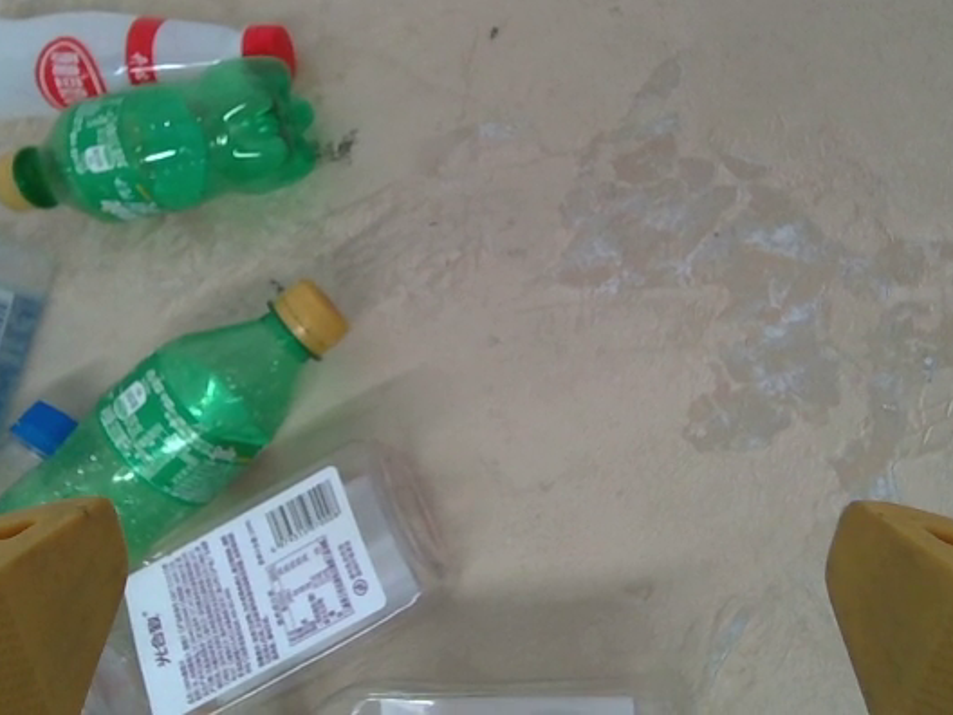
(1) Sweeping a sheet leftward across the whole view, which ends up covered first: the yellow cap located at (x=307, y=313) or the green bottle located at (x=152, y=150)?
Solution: The yellow cap.
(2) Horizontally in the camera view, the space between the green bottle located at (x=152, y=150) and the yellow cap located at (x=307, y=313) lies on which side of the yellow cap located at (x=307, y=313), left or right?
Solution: Left.
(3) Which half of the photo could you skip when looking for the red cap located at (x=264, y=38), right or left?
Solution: Right.
